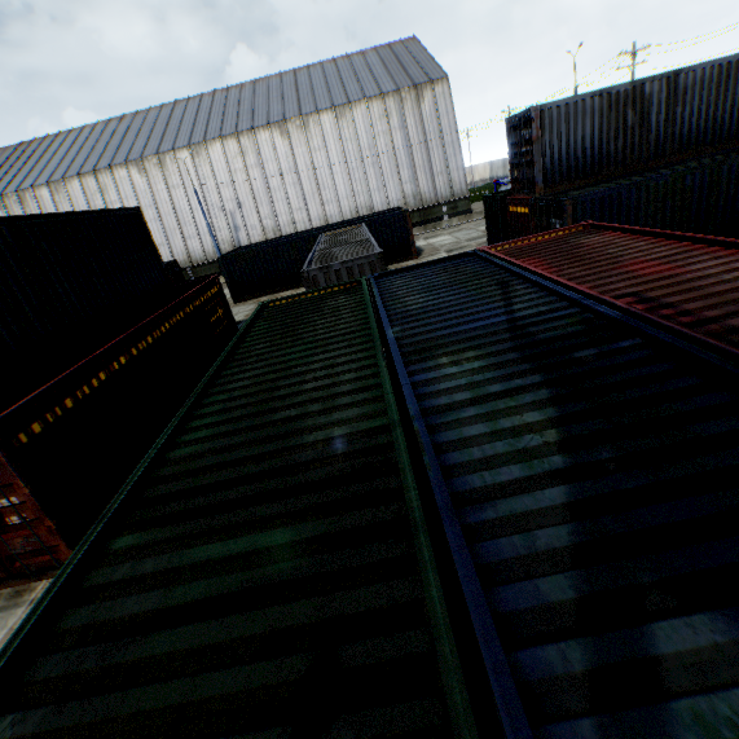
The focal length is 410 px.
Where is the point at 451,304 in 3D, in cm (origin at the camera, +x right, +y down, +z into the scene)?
(130, -102, 659)

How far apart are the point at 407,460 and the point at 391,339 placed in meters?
2.62

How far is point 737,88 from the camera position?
49.1ft

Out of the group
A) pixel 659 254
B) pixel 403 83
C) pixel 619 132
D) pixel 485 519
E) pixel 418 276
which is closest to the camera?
pixel 485 519

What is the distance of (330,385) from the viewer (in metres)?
4.90

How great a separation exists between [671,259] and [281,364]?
19.4 feet

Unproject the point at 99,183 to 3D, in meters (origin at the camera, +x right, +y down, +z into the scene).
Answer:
(-23.93, -16.46, 37.16)

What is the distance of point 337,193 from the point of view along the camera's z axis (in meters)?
37.4

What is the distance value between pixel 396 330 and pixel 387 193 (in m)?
34.8

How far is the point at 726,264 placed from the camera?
548 centimetres

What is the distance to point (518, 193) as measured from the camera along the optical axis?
17690 mm

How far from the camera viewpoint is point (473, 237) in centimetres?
2898

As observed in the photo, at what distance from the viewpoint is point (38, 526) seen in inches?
268

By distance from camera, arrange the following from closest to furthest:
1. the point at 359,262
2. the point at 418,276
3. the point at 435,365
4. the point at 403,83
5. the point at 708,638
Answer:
the point at 708,638 → the point at 435,365 → the point at 418,276 → the point at 359,262 → the point at 403,83

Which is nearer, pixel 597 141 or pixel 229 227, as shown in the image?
pixel 597 141

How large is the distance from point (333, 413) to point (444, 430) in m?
1.22

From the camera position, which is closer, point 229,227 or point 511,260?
point 511,260

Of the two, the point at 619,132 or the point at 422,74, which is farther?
the point at 422,74

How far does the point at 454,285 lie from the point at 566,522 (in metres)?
5.82

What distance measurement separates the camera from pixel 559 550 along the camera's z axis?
87.4 inches

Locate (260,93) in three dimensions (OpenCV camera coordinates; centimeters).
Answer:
(-1069, -2713, 4155)

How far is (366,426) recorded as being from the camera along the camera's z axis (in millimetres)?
3832

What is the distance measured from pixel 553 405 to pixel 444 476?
1.22 meters
